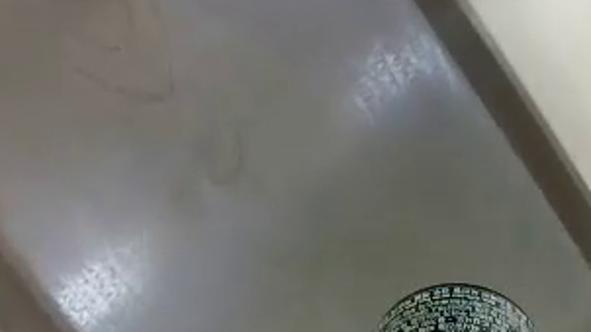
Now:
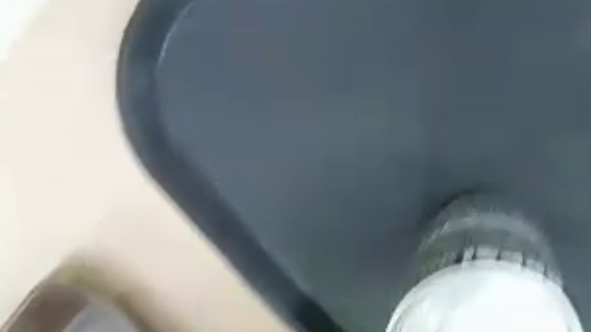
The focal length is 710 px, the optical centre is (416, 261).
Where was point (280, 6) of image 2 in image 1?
out of view
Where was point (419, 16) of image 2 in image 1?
out of view
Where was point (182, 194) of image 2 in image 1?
out of view
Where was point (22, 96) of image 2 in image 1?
out of view
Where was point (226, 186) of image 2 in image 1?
out of view
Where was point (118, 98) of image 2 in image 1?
out of view
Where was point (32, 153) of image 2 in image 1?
out of view
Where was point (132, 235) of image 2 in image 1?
out of view
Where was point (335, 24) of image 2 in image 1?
out of view
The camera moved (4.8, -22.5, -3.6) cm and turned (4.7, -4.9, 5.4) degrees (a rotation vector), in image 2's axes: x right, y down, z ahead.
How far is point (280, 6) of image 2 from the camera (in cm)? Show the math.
Same point in image 1: out of view, so can't triangulate
Depth by eye ≈ 26.1 cm
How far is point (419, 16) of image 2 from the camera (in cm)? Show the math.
Same point in image 1: out of view, so can't triangulate
Depth by eye ≈ 25.7 cm
